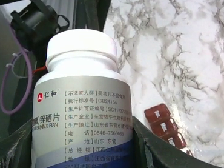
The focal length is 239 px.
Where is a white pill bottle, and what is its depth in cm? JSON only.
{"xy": [82, 143], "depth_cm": 9.6}
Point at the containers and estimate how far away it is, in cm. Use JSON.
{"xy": [164, 125], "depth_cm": 38.8}
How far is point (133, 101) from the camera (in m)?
0.46
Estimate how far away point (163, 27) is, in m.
0.54
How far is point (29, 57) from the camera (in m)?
0.55
